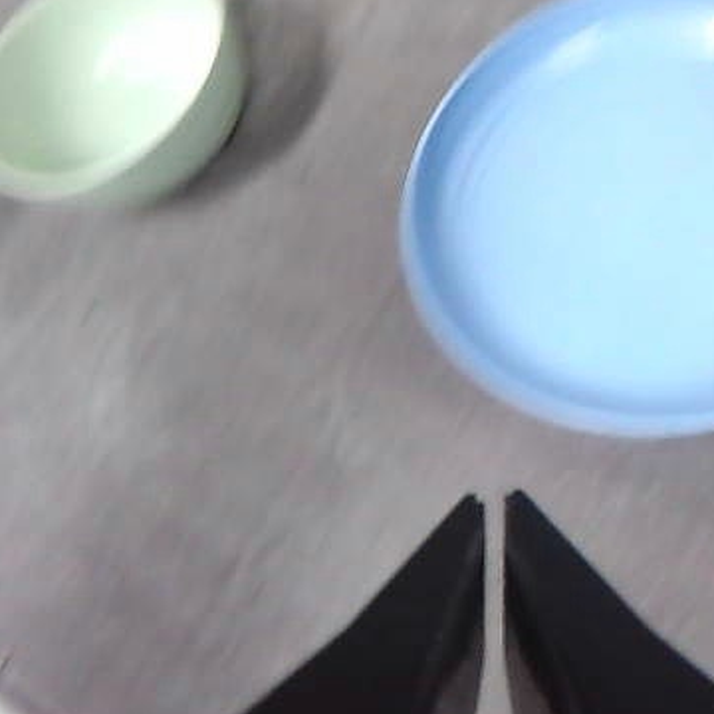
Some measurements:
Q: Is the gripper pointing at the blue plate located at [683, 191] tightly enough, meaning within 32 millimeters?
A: No.
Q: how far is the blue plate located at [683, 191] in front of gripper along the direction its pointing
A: 9.4 inches.
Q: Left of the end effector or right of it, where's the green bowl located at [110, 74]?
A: Left.
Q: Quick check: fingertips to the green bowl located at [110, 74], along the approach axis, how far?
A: 15.4 inches.
